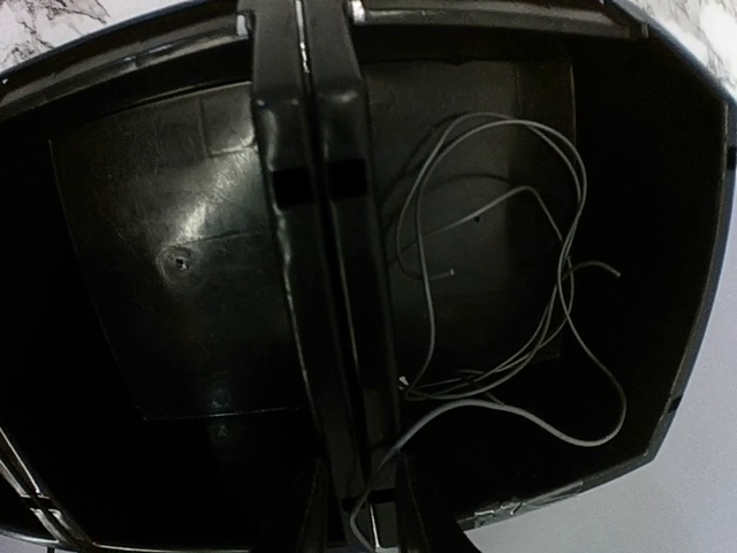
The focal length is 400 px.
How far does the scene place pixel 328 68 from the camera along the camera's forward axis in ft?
0.217

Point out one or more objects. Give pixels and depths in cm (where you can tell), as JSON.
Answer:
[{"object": "thin grey cable", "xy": [564, 288]}, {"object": "raised divider", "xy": [323, 288], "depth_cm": 7.5}]

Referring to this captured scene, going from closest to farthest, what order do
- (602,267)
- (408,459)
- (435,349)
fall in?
1. (408,459)
2. (602,267)
3. (435,349)

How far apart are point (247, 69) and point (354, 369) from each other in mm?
101

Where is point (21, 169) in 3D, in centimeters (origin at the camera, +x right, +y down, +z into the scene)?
(-12.4, -3.8, 10.6)

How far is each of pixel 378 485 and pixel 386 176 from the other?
10.5 centimetres

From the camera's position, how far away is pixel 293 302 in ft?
0.247

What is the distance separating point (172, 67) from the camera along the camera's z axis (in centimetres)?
9.3

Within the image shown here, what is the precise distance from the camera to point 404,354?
6.84 inches

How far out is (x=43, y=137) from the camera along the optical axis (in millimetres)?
117

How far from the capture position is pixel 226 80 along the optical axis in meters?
0.123

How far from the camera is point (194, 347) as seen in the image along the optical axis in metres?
0.163

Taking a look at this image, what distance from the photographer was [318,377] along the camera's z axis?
82 millimetres

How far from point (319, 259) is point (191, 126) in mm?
94

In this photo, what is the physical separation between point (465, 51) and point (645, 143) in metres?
0.072

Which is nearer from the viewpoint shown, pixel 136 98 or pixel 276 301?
pixel 136 98

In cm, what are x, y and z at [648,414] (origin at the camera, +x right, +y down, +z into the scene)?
(11.0, 5.4, 11.7)

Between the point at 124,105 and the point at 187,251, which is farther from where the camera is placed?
the point at 187,251
